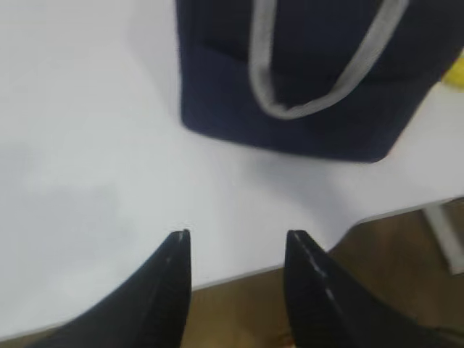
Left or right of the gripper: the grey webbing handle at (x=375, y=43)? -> Right.
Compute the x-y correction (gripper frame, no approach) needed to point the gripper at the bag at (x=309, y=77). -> 4.6 centimetres right; 4.4 centimetres up.
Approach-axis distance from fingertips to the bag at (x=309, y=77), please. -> 13.4 centimetres.
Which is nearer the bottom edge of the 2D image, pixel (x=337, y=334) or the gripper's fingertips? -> Pixel (x=337, y=334).
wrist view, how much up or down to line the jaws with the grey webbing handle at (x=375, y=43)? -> 6.6 centimetres up.
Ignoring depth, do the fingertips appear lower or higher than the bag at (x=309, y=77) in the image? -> Lower.
